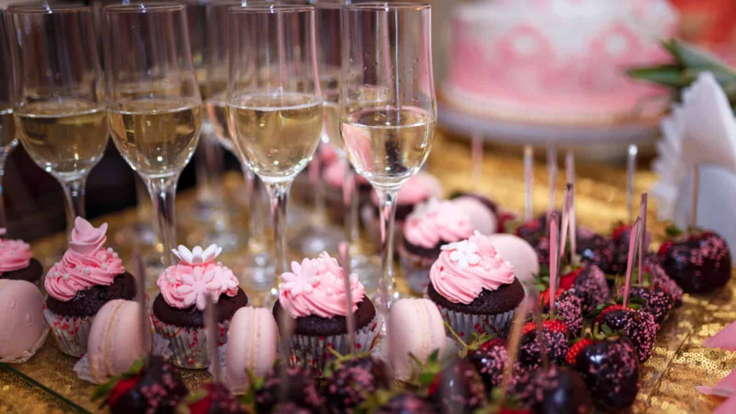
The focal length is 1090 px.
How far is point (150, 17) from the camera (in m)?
0.617
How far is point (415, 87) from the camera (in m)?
0.596
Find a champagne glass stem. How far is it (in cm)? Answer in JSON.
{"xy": [386, 245], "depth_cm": 65.0}
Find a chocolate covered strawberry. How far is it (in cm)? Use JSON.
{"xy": [607, 370], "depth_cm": 54.2}
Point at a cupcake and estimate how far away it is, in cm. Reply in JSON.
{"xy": [83, 286], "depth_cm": 60.2}
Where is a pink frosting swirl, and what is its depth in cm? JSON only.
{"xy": [318, 289], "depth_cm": 57.2}
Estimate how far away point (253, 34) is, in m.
0.606
